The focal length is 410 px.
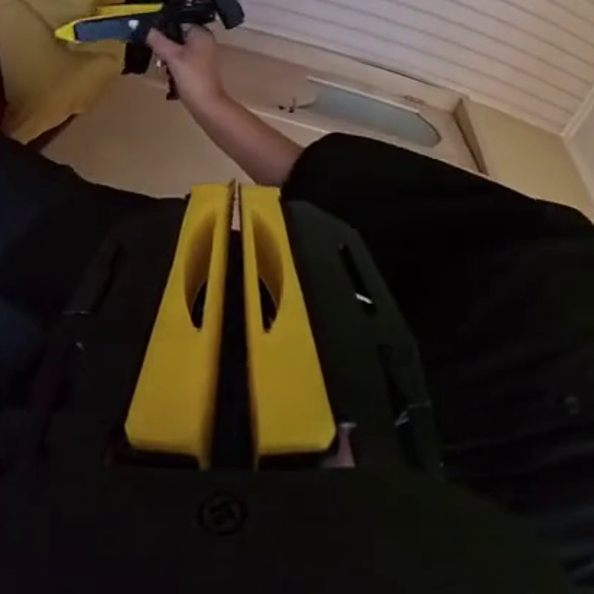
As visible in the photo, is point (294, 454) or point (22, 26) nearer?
point (294, 454)

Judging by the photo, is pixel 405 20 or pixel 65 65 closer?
pixel 65 65

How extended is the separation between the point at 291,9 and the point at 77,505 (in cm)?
228.0

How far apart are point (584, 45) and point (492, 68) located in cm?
58.2

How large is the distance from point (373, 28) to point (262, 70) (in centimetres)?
64.2

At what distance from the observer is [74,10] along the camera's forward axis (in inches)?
11.56

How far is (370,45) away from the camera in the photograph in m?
1.892

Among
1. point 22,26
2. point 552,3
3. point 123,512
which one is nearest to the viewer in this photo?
point 123,512

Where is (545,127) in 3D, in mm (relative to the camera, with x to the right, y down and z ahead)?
(1602, -950, 2173)

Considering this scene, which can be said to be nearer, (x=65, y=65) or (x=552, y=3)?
(x=65, y=65)

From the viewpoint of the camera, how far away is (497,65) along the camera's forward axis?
6.136ft

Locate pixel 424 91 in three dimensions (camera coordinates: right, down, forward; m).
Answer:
(0.755, -1.111, 2.058)

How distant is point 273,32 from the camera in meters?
1.887

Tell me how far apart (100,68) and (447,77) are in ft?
6.954

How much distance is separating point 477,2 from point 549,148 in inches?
37.54

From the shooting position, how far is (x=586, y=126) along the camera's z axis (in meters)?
2.038

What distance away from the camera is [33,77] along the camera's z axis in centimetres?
34.7

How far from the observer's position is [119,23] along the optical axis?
323mm

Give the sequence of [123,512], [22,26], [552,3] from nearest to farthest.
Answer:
[123,512], [22,26], [552,3]

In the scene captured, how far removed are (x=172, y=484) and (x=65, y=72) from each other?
49.5cm

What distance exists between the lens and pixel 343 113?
183.9cm

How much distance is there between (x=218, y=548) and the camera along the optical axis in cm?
5.1

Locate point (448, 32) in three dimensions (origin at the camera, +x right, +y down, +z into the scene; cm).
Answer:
(84.5, -130.9, 175.4)
